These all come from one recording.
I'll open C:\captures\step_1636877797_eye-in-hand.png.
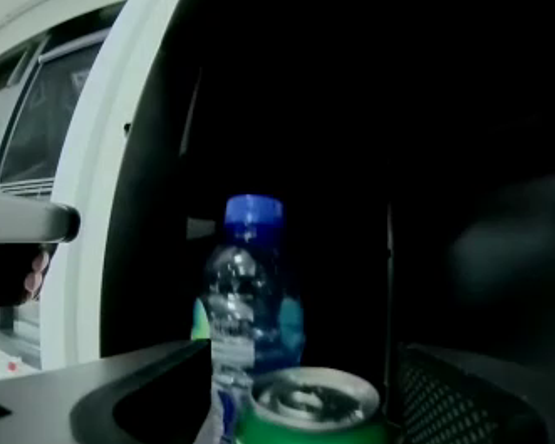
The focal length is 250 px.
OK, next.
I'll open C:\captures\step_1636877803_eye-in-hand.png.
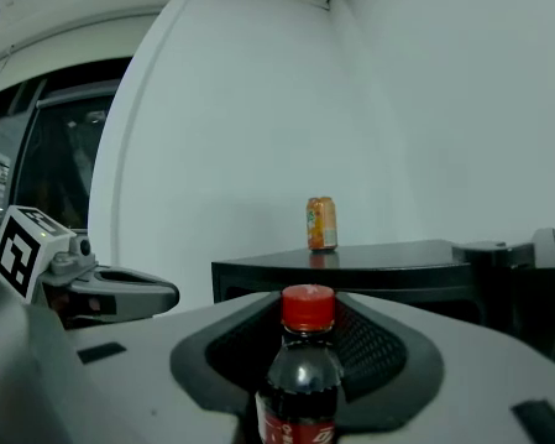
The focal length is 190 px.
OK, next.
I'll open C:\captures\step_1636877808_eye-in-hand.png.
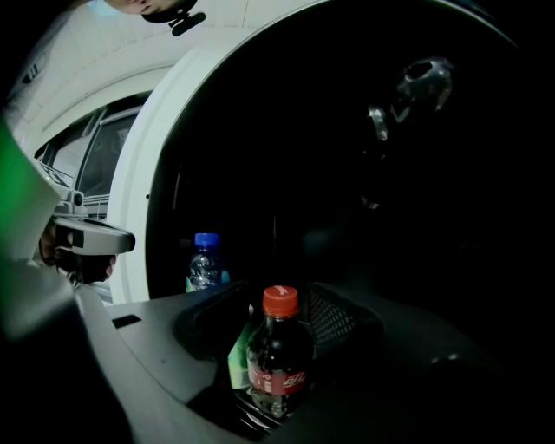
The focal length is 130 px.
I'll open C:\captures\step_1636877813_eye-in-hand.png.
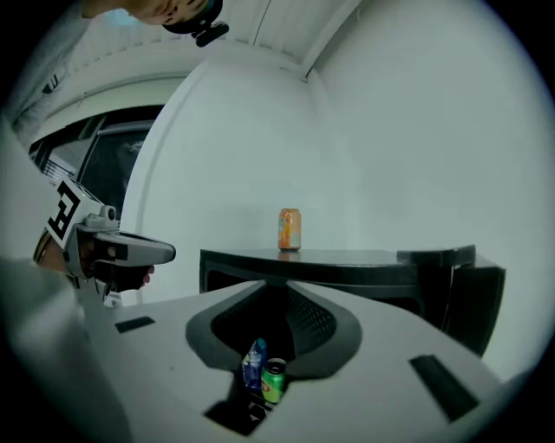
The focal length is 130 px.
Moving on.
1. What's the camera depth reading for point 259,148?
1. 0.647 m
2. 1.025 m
1. 0.647 m
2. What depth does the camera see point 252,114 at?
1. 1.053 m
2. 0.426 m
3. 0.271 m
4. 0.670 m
4. 0.670 m
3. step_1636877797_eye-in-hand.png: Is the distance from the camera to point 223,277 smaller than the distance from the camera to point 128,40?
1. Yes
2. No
1. Yes
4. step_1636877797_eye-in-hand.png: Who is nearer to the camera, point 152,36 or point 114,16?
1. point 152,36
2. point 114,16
1. point 152,36
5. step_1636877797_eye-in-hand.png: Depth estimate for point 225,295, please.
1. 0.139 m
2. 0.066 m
1. 0.139 m
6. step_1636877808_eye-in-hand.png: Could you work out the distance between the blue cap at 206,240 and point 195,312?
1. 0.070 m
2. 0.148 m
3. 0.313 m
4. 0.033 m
2. 0.148 m
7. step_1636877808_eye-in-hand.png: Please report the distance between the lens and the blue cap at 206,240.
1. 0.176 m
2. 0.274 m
1. 0.176 m
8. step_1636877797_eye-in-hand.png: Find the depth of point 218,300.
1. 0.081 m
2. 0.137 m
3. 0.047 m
2. 0.137 m
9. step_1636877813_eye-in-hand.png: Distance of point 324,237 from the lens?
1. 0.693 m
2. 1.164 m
1. 0.693 m
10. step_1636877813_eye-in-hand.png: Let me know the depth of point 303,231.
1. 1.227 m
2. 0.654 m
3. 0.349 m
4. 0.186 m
2. 0.654 m
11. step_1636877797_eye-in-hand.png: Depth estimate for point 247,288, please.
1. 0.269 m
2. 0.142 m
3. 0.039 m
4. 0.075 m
2. 0.142 m
